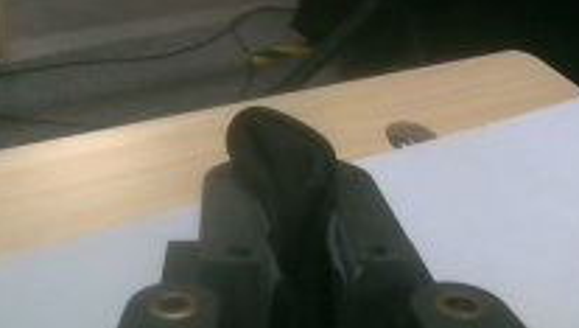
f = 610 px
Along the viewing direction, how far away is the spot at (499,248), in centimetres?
Looks like 40.8 cm.
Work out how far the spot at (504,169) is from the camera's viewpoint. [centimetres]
47.5 cm from the camera.
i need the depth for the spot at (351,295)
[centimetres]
Looks like 7.7 cm.
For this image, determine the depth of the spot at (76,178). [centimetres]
The spot at (76,178) sits about 38.0 cm away.
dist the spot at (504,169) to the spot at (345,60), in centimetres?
Approximately 118.6 cm.
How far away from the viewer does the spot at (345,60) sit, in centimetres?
I'd estimate 162.8 cm.
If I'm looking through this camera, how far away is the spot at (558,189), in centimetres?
It's 47.4 cm away.
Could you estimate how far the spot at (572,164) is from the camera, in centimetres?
It's roughly 50.5 cm from the lens.
